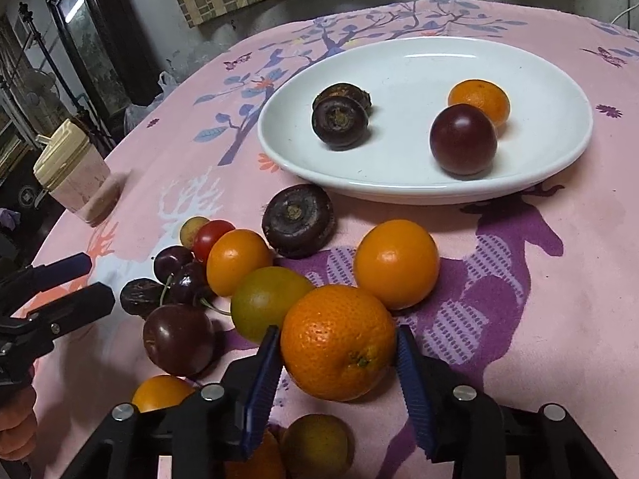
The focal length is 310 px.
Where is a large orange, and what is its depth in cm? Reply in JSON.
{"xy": [336, 331], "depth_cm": 10.3}
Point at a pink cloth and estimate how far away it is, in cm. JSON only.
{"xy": [607, 276], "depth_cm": 11.3}
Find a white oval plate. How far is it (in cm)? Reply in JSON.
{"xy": [409, 77], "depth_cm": 26.4}
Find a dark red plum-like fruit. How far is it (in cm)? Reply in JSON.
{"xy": [463, 134], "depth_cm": 14.7}
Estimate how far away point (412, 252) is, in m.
0.12
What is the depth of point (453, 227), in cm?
15.9
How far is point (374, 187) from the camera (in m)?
0.14
